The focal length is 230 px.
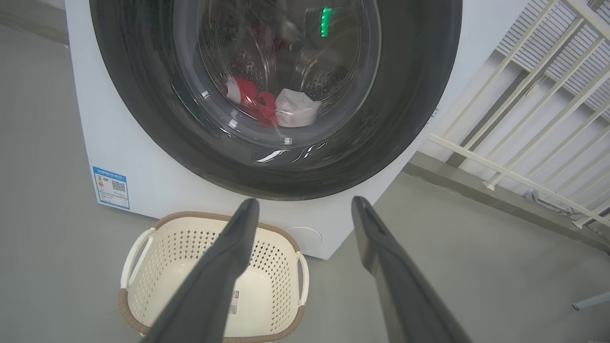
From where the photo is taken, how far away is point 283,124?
47.5 cm

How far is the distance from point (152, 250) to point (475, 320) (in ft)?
2.89

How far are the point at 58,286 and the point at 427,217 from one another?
1.17 metres

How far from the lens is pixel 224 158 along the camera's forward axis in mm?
397

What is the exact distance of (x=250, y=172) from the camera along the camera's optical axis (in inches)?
16.12

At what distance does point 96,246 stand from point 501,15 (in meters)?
0.81

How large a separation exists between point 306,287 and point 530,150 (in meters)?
1.69

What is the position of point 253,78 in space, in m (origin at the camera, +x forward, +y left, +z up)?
(0.457, 0.098, 0.174)

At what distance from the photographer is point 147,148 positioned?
42.3 centimetres

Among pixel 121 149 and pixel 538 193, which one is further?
pixel 538 193

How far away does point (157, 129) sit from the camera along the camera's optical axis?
0.36m

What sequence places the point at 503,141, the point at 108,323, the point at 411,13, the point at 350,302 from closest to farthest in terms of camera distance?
the point at 411,13 → the point at 108,323 → the point at 350,302 → the point at 503,141

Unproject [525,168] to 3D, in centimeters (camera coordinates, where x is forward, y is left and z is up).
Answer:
(143.2, -142.5, -1.0)

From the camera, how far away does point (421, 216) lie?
100.9 centimetres

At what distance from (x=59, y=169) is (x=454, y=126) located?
1.72 m

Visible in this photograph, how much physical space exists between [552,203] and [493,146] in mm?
672

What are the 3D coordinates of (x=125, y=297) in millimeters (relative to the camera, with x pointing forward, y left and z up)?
(312, 245, -180)

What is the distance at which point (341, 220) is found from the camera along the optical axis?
0.53 meters

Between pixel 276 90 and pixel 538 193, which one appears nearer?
pixel 276 90

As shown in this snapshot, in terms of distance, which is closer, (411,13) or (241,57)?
(411,13)

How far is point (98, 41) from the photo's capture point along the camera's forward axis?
29.9cm

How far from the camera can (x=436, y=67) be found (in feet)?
1.01

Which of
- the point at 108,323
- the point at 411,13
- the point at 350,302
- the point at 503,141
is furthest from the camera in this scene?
the point at 503,141
